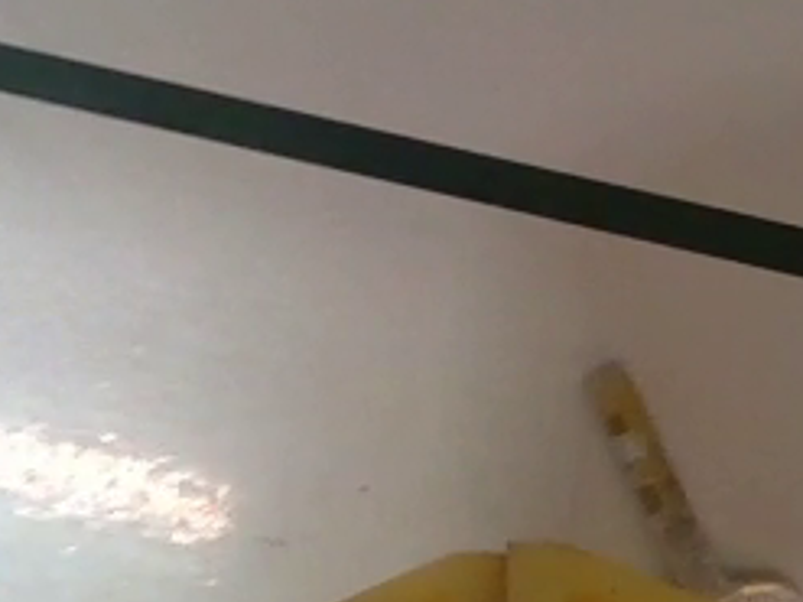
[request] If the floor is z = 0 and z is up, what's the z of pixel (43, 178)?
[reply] 0.000 meters.
